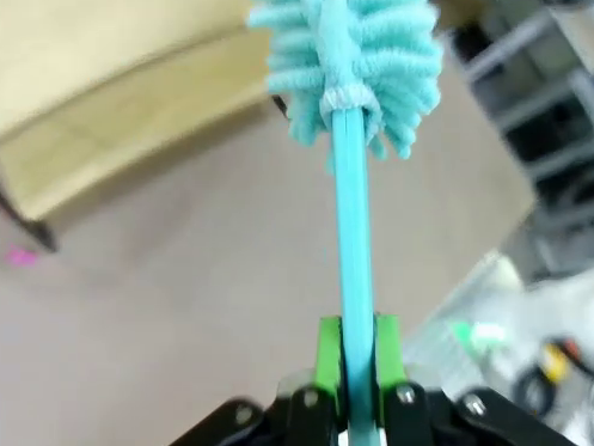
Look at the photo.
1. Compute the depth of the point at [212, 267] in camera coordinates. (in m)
0.58 m.
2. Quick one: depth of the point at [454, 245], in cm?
73 cm.
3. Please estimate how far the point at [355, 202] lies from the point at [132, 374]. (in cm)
49 cm.
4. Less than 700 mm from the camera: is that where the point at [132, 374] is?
Yes.
